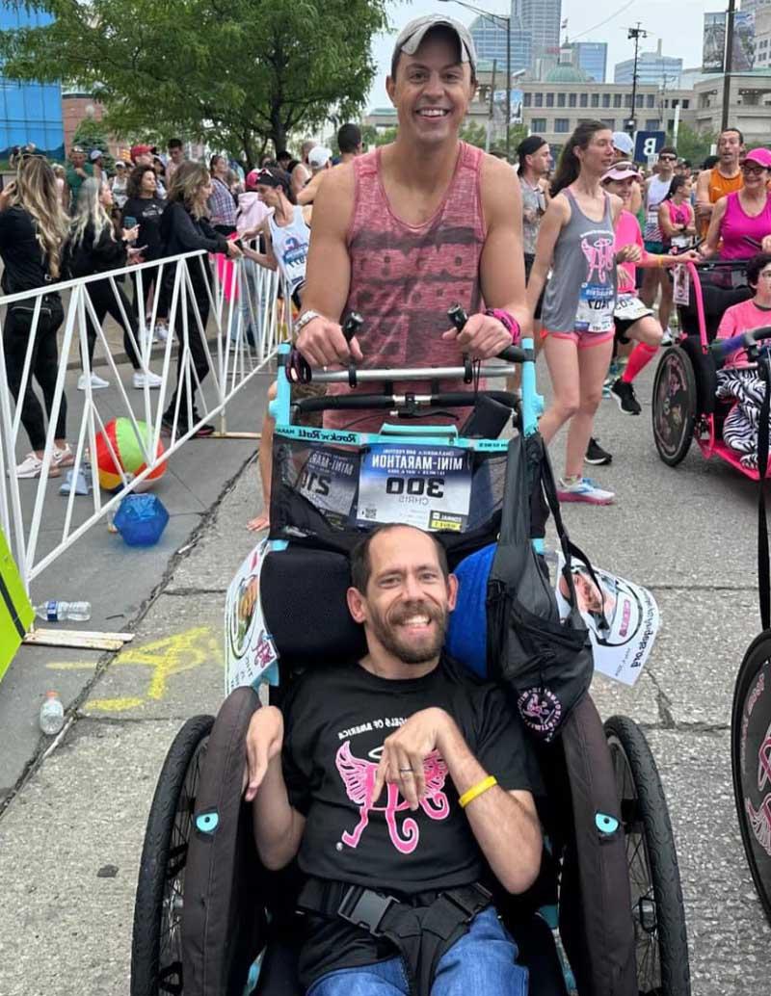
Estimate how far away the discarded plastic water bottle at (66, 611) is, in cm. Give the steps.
Opposite edges: (35, 611), (91, 611)
Real size ≈ 24.8 cm
Size in the image = 91 − 35 = 56 px
Focal length ≈ 1020 px
Depth = focal length × real size / size in the image = 1020 × 24.8 / 56 = 451.7 cm
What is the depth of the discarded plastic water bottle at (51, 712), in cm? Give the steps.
Opposite edges: (51, 692), (51, 736)
Real size ≈ 15.9 cm
Size in the image = 736 − 692 = 44 px
Depth = focal length × real size / size in the image = 1020 × 15.9 / 44 = 368.6 cm
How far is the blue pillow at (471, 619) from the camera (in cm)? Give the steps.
Opposite edges: (490, 544), (480, 677)
Real size ≈ 30.9 cm
Size in the image = √((490 − 480)² + (677 − 544)²) = 133 px
Depth = focal length × real size / size in the image = 1020 × 30.9 / 133 = 237.0 cm
